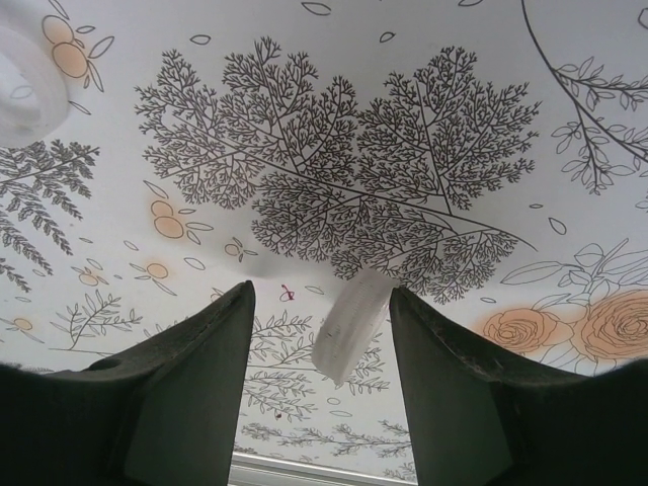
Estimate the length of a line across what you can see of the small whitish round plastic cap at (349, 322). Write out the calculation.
True span ≈ 1.8 cm
Endpoints: (330, 311), (373, 336)
Span in pixels = sqrt((373 - 330)^2 + (336 - 311)^2) = 50 px
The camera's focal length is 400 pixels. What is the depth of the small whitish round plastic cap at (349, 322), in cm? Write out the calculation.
Depth = focal length * true span / span in pixels = 400 * 1.8 / 50 = 14.4 cm
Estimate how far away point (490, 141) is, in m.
0.116
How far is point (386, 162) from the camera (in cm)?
12.4
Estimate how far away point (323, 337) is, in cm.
14.6
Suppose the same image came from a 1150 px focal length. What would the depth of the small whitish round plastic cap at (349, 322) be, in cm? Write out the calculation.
Depth = focal length * true span / span in pixels = 1150 * 1.8 / 50 = 41.4 cm
